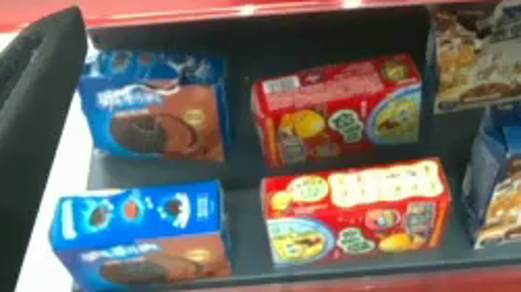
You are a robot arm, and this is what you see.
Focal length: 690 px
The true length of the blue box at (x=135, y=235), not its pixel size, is 0.120 m.
